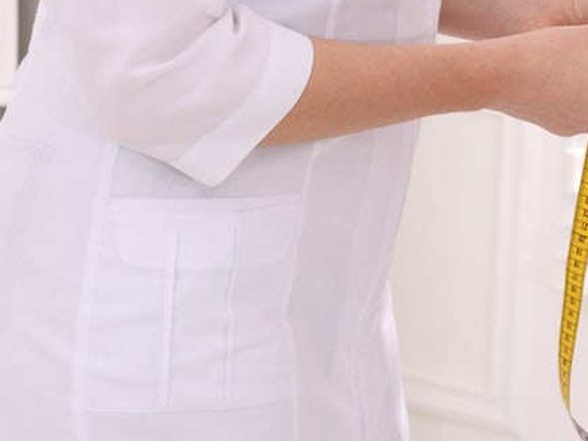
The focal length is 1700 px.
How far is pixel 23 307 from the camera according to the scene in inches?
53.1

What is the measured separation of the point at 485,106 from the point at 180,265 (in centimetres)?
29

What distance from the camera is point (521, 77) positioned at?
1.37 meters

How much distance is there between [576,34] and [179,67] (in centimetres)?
39

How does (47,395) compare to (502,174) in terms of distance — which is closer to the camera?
(47,395)

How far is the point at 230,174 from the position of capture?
1.29m

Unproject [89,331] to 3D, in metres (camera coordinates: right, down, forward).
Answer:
(-0.15, 0.08, 1.30)

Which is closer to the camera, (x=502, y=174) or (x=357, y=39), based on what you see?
(x=357, y=39)

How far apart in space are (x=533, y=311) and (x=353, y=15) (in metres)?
1.74

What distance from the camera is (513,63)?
1.36m

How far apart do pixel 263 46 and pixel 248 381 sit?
10.3 inches

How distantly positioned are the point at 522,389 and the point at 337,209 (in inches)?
68.5

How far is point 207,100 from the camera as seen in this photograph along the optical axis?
47.3 inches

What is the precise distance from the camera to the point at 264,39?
1217 millimetres

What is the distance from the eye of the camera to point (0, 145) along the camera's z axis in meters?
1.39

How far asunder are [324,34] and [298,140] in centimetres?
9

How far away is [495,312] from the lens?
9.91ft

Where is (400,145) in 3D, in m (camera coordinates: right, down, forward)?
(0.09, -0.06, 1.40)

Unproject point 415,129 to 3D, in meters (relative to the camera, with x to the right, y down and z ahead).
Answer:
(0.10, -0.08, 1.43)

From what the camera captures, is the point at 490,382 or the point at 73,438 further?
the point at 490,382

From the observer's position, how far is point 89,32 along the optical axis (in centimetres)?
119
